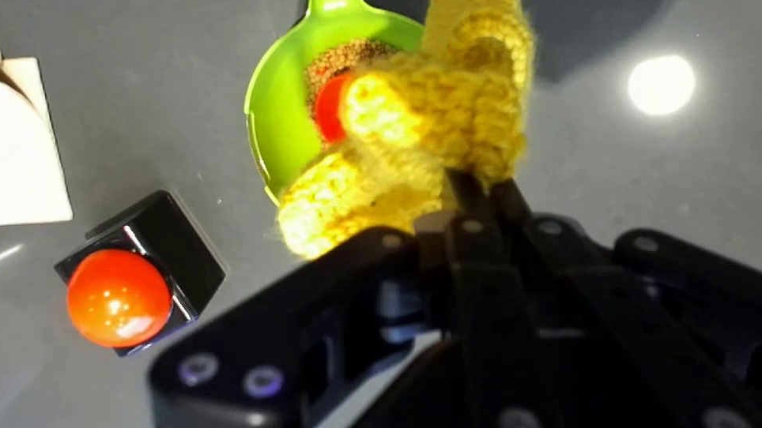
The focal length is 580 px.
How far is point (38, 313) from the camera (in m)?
0.61
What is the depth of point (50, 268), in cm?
60.0
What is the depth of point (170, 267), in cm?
52.0
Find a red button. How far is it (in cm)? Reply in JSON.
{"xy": [117, 288], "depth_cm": 48.5}
